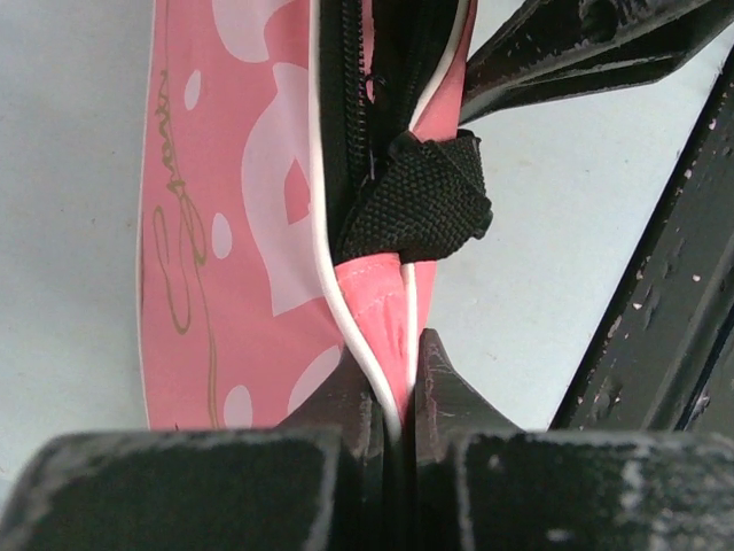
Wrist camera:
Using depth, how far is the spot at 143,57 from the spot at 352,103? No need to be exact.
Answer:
10 inches
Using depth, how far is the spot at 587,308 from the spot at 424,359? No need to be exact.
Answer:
8 inches
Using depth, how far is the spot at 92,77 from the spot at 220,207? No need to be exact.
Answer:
7 inches
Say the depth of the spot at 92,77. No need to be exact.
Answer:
12 inches
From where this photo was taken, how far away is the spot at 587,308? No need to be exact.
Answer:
11 inches
